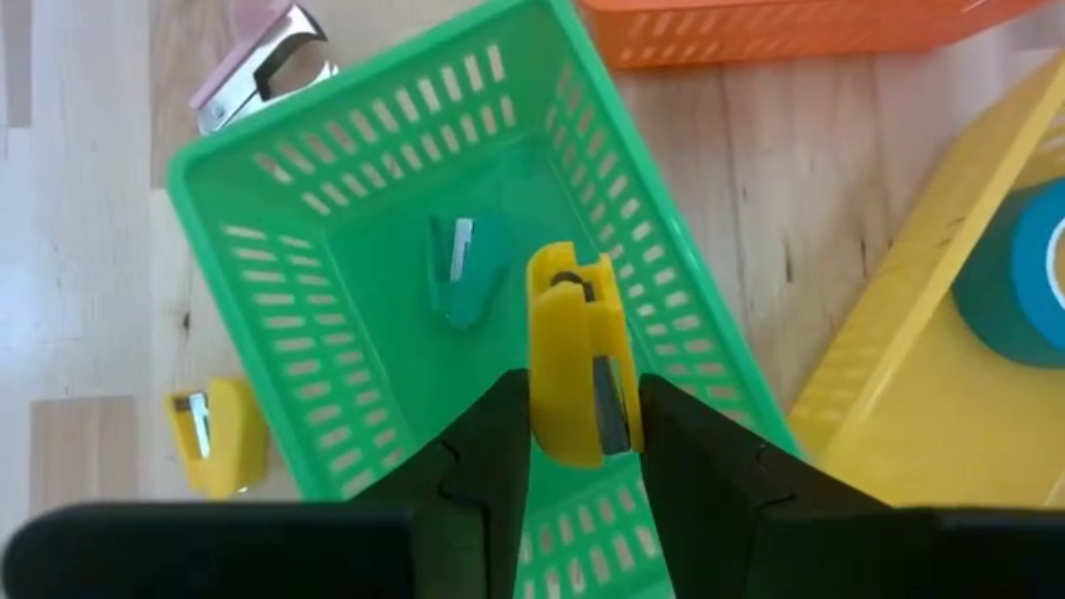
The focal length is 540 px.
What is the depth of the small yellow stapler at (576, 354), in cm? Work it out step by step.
True size ≈ 1.6 cm
Edges: (529, 358), (630, 350)
Size in pixels = √((630 - 529)² + (358 - 350)²) = 101 px
Depth = focal length · true size / size in pixels = 540 · 1.6 / 101 = 8.6 cm
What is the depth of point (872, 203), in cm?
18.8
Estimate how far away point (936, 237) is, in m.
0.147
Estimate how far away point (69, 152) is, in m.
0.195
